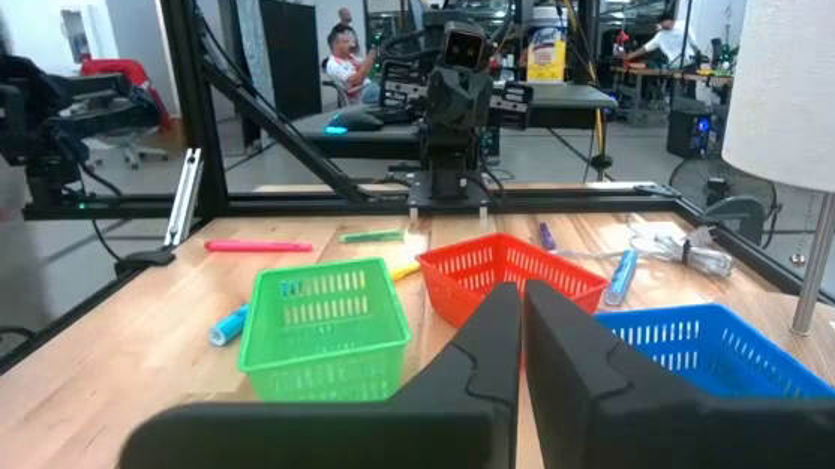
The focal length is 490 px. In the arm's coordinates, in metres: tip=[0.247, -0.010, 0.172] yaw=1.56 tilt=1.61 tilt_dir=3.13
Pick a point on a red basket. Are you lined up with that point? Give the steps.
Red basket: at (465, 267)
Where the gripper would land if it went straight down: below the picture
Error right in the picture ≈ -0.018 m
Error up in the picture ≈ 0.365 m
Picture right, in the arm's axes = (cos(yaw), sin(yaw)) = (cos(1.56), sin(1.56)) = (0.011, 1.000)
Picture up, in the arm's axes = (-sin(yaw), cos(yaw)) = (-1.000, 0.011)
Move = error right × picture right + error up × picture up = -0.018 × (0.011, 1.000) + 0.365 × (-1.000, 0.011) = (-0.365, -0.014) m
Target = tip + move = (0.247, -0.010) + (-0.365, -0.014) = (-0.118, -0.024) m
Length of the move = √((-0.365)² + (-0.014)²) = 0.365 m
Lined up (within 0.02 m)? 0.365 ≥ 0.02, so no
